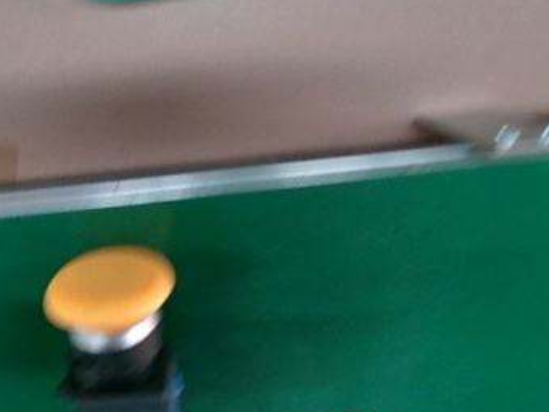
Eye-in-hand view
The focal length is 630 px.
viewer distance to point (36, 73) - 0.251 m
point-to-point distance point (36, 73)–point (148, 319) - 0.123 m
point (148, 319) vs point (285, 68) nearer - point (148, 319)
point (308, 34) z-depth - 0.260 m
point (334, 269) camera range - 0.215 m
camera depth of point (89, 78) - 0.254 m
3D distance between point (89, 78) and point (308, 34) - 0.093 m
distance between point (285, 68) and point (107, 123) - 0.079 m
